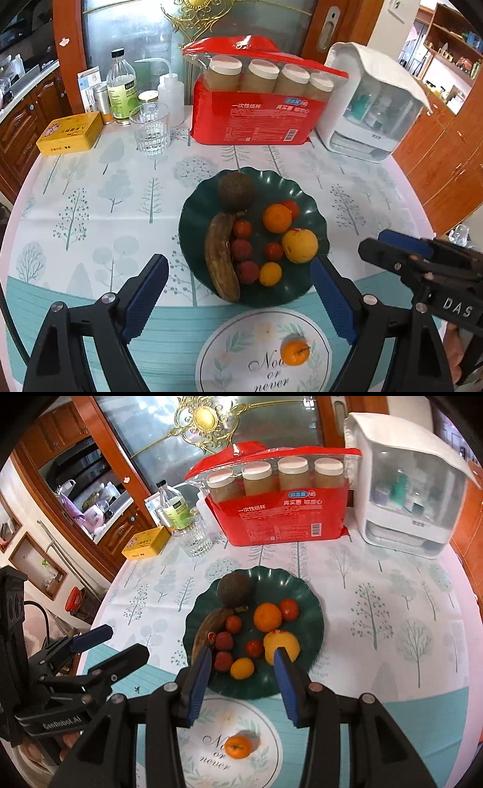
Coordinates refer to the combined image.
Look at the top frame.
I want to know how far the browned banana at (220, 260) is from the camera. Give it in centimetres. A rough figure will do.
About 25 centimetres.
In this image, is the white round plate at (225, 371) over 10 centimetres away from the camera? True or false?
true
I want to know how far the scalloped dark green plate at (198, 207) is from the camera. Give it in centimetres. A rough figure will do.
It's about 32 centimetres away.
